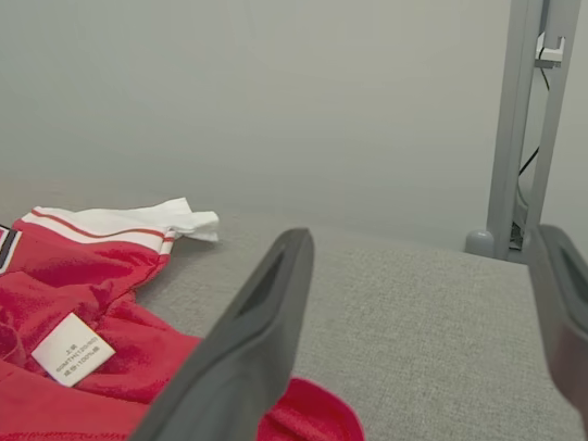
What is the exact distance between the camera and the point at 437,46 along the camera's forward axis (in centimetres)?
59.3

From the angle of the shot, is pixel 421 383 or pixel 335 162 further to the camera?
pixel 335 162

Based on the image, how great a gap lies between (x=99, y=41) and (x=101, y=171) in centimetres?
19.7

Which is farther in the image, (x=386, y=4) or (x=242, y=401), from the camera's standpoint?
(x=386, y=4)

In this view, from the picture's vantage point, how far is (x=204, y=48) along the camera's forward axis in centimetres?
72.0

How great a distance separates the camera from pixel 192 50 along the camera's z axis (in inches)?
28.70

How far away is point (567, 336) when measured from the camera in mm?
78

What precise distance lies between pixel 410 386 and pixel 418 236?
428mm

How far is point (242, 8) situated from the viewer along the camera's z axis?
67.4 cm

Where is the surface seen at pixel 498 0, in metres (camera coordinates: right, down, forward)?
(0.222, -0.244, 0.548)

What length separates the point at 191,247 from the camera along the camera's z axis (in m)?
0.432

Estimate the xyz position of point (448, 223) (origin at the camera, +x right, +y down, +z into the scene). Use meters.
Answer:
(0.198, 0.003, 0.672)

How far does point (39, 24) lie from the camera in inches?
31.59

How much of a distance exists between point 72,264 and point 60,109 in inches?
23.29

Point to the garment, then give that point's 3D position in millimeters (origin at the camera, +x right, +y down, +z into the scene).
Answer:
[1,349], at (-129, 58, 276)

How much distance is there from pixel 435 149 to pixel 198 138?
1.100 feet

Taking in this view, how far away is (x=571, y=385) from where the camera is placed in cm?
7.8

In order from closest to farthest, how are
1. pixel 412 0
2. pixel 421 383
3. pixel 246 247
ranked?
pixel 421 383
pixel 246 247
pixel 412 0
